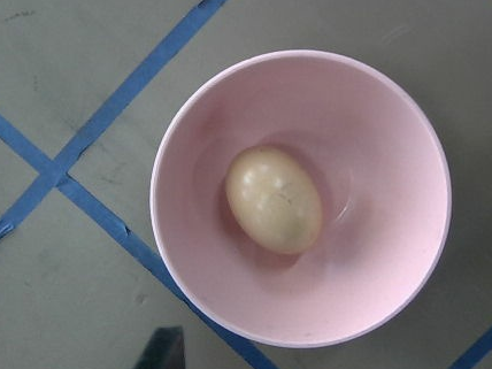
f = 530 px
Measured sideways from the fingers, the position of the egg is 2.6 cm left.
Looking through the wrist camera, the vertical separation between the gripper's forward line and the egg is 2.0 cm up.
The egg has a depth from the camera of 26.4 cm.
